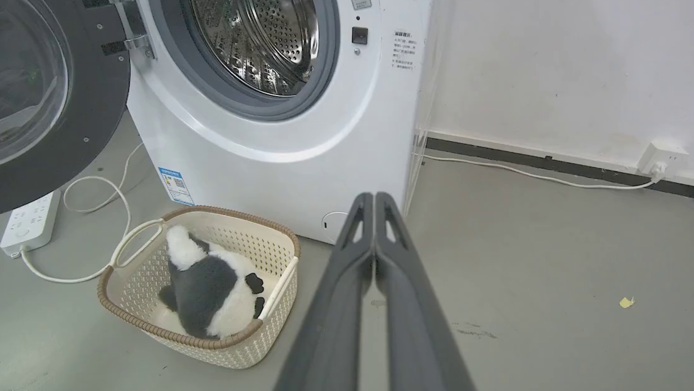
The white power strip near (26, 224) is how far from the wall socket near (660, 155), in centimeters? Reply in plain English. The straight-line distance between the wall socket near (660, 155) and the white power strip near (26, 224) is 171.2 cm.
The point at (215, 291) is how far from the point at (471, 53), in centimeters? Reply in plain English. The straight-line distance between the point at (471, 53) and the point at (215, 291) is 86.7 cm.
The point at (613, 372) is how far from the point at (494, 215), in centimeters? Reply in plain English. The straight-line distance between the point at (494, 215) and the point at (613, 372) is 41.7 cm.
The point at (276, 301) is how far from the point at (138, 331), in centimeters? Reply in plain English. The straight-line distance between the point at (138, 331) and the point at (276, 301) is 32.4 cm.
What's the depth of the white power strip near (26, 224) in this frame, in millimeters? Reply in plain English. In this image, the depth of the white power strip near (26, 224) is roughly 791 mm.
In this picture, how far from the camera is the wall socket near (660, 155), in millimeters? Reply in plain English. Seen from the camera, the wall socket near (660, 155) lies at a depth of 791 mm.
